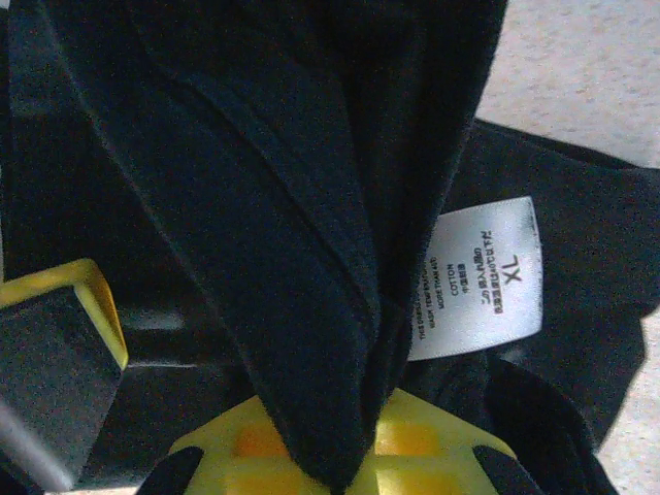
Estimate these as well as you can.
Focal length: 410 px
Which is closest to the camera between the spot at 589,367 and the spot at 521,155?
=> spot at 521,155
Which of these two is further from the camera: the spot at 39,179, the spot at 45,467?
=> spot at 39,179
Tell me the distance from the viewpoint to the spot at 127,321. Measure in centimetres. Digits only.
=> 18.1
